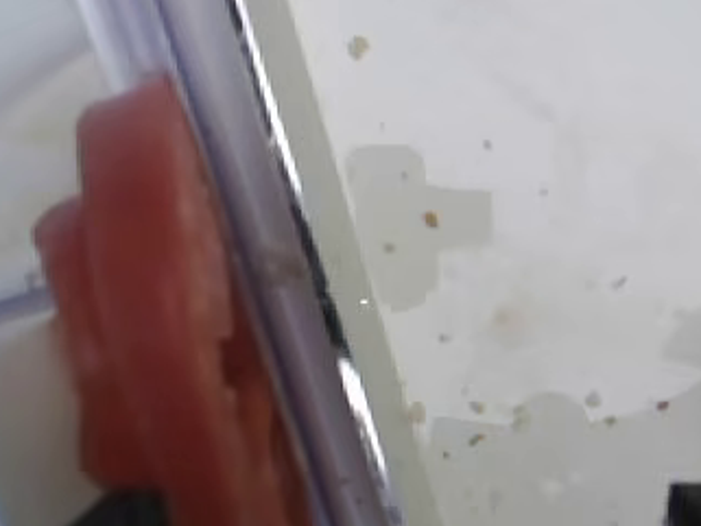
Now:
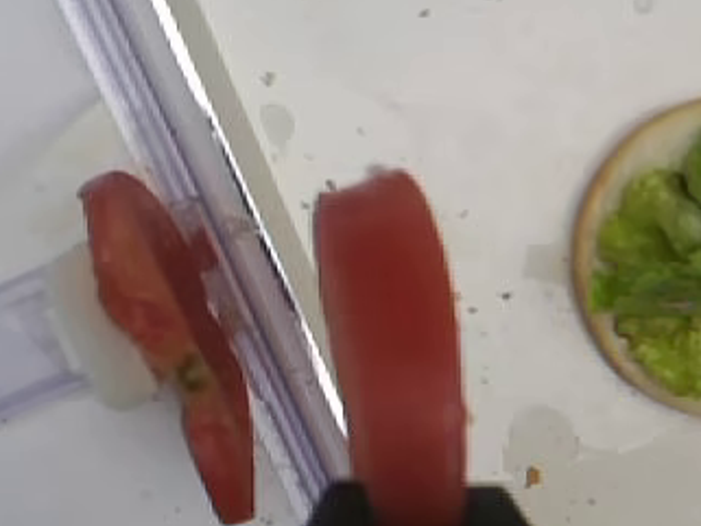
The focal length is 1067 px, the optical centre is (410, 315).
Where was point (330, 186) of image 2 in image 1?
[430, 222]
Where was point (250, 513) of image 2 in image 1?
out of view
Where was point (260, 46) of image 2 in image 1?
out of view
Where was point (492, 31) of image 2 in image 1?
out of view
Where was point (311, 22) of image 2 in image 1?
out of view
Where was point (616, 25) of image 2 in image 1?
out of view
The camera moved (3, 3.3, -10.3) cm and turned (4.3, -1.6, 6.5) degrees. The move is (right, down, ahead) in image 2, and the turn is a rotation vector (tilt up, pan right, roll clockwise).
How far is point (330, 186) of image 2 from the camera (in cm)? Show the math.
In image 1: (430, 222)
Lens distortion: small
Without the rotation = (430, 222) rotated by (-4.3, 1.6, -6.5) degrees = (454, 299)
Disparity in x = 454 - 330 = 124 px
Pixels from centre = 454 - 410 = 44 px
Depth = (focal length * move right - pixels from centre * move ahead) / disparity = (1067 * 3 - 44 * (-10.3)) / 124 = (3201 - (-453.2)) / 124 = 3654.2 / 124 = 29.5 cm
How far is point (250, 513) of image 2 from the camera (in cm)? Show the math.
In image 1: out of view, so can't triangulate
Estimated depth: about 26.2 cm
